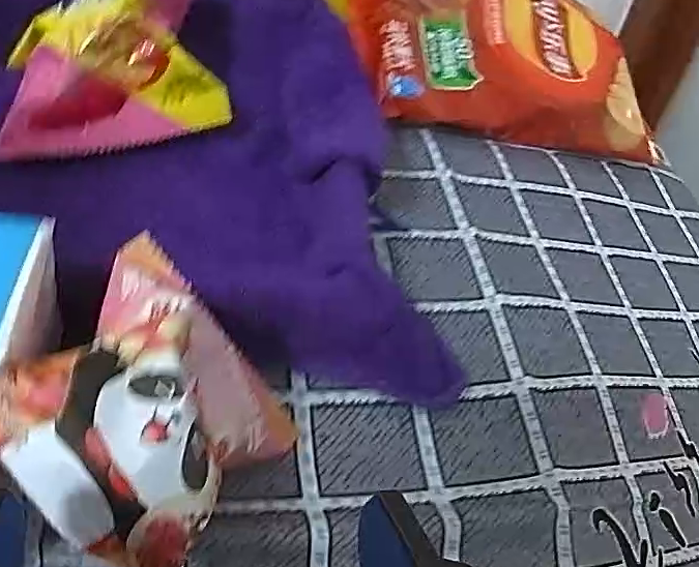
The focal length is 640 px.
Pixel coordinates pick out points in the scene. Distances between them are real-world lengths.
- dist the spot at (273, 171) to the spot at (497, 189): 4.6 in
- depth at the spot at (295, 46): 12.0 in
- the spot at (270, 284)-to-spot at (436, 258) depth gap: 2.9 in
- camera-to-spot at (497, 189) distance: 12.5 in
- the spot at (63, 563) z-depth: 6.1 in
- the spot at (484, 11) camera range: 13.0 in
